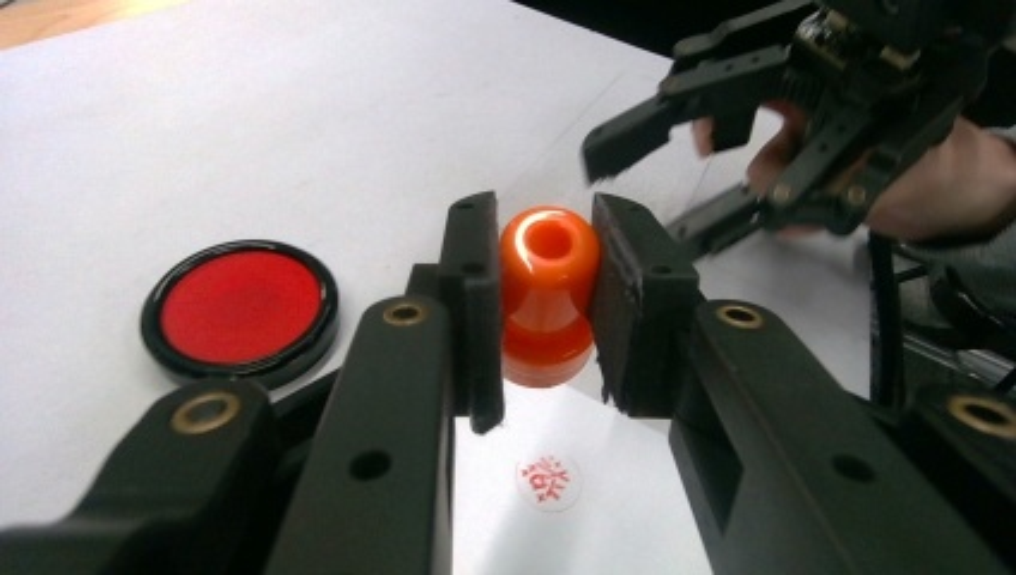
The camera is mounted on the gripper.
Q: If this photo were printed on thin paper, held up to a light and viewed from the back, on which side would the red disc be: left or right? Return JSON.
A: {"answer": "right"}
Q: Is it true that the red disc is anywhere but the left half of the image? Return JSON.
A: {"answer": "no"}
